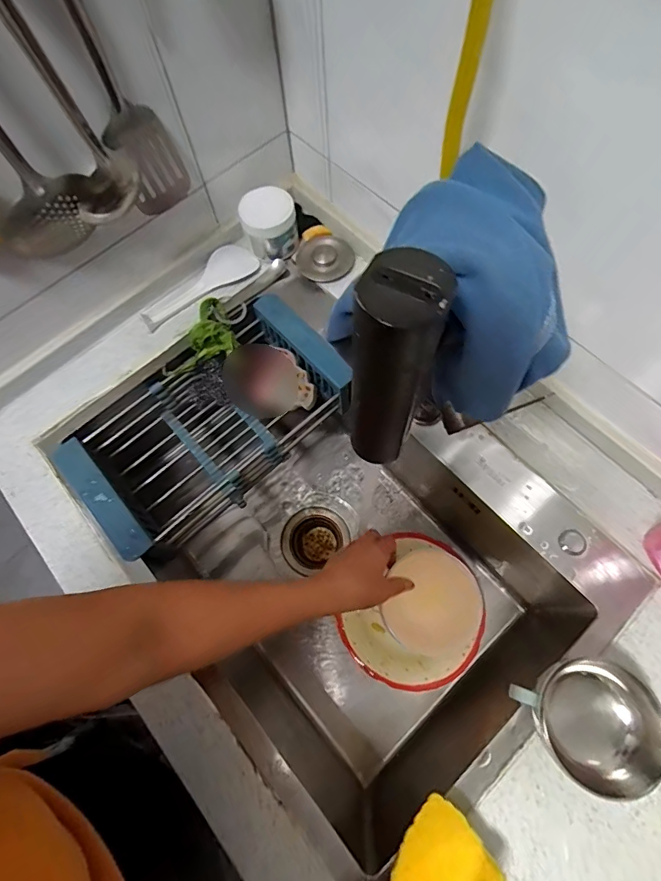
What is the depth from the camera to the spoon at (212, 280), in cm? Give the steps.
Opposite edges: (141, 315), (253, 253)
True size across the view: about 18.9 cm
Size in pixels = sqrt((253 - 141)^2 + (315 - 253)^2) = 128 px
Focal length: about 440 px
Depth = focal length * true size / size in pixels = 440 * 18.9 / 128 = 65.0 cm
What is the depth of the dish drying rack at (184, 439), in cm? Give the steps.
Opposite edges: (92, 516), (328, 343)
True size across the view: about 42.4 cm
Size in pixels = sqrt((328 - 92)^2 + (516 - 343)^2) = 293 px
Depth = focal length * true size / size in pixels = 440 * 42.4 / 293 = 63.7 cm
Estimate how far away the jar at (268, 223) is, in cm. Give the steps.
Opposite edges: (268, 186), (268, 261)
True size across the view: about 11.1 cm
Size in pixels = 261 - 186 = 75 px
Depth = focal length * true size / size in pixels = 440 * 11.1 / 75 = 65.1 cm
